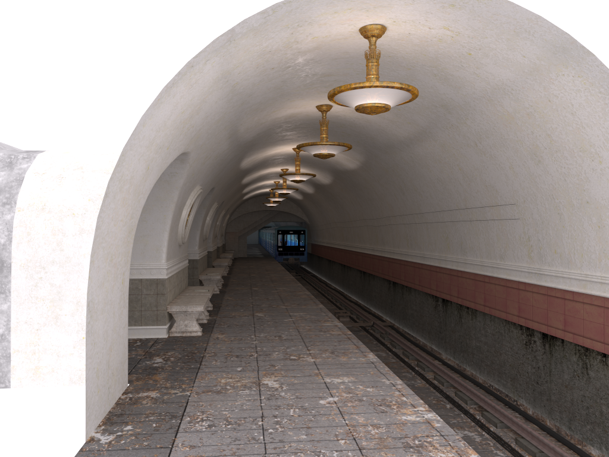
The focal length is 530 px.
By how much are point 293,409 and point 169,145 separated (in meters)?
3.18

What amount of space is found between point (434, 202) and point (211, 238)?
37.4 feet

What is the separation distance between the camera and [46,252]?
234 inches

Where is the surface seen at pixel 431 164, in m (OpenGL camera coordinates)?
(2.46, 1.24, -10.23)

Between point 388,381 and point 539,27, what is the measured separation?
4072mm

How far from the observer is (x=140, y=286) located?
8667mm

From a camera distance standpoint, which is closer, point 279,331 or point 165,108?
point 165,108

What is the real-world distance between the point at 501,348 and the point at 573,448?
2556 mm

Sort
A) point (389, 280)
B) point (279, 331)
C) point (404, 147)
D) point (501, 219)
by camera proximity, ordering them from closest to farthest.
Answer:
1. point (501, 219)
2. point (279, 331)
3. point (404, 147)
4. point (389, 280)

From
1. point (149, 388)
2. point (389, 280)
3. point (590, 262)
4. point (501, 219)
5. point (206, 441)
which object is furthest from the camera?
point (389, 280)

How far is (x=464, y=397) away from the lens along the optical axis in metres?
8.58

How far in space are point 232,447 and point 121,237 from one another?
2.39 metres

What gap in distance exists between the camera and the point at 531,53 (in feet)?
17.9

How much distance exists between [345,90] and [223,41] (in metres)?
1.44

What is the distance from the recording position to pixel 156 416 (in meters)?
4.99

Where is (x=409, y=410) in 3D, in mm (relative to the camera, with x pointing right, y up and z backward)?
(1026, -1782, -5156)

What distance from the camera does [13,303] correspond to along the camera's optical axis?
5.89 m

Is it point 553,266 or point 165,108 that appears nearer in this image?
point 165,108

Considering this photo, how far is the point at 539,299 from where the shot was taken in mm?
7737

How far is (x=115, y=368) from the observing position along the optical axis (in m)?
5.38

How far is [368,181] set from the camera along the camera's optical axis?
15.0 meters

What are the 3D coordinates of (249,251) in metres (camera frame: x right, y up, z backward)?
(-4.75, -1.98, -45.55)

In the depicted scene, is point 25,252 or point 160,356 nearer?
point 25,252
